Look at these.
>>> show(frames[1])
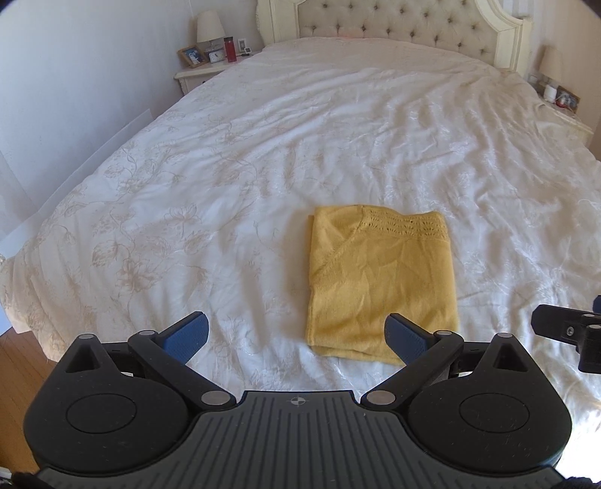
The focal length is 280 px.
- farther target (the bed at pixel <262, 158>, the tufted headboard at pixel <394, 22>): The tufted headboard.
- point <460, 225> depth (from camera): 43 cm.
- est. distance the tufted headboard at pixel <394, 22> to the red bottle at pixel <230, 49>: 105 cm.
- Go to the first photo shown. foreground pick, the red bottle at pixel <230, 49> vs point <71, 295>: Point <71, 295>.
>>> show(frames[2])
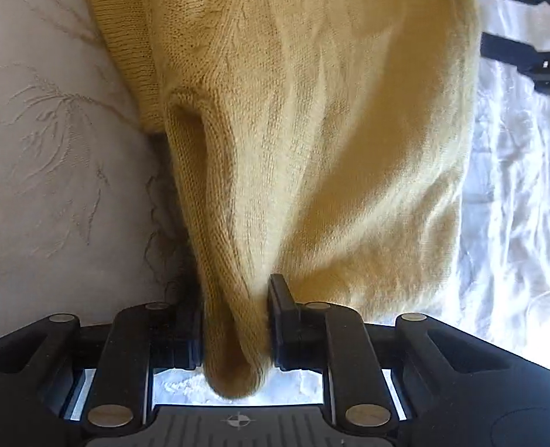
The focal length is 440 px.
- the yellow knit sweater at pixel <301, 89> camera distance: 13 cm.
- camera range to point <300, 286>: 14 cm.
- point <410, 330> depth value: 9 cm.
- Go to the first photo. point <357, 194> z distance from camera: 49 cm.
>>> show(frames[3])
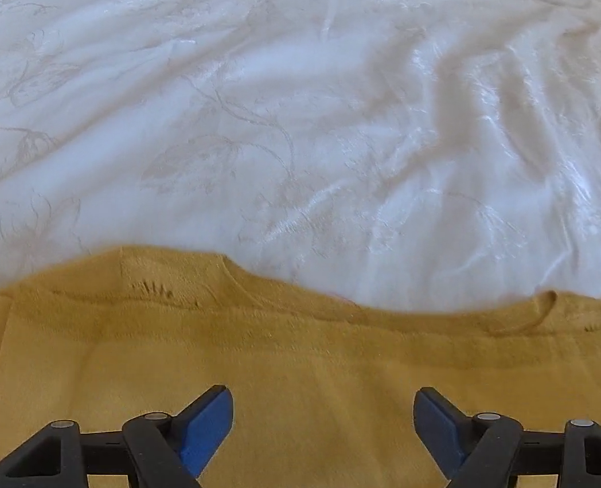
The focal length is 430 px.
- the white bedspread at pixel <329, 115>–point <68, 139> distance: 18 cm.
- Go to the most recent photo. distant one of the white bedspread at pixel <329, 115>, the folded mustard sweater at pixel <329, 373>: The white bedspread.
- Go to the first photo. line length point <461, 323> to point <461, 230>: 18 cm.
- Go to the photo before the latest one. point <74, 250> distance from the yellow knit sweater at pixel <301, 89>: 8 cm.
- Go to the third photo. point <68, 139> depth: 25 cm.
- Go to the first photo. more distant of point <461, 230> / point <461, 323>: Point <461, 230>.
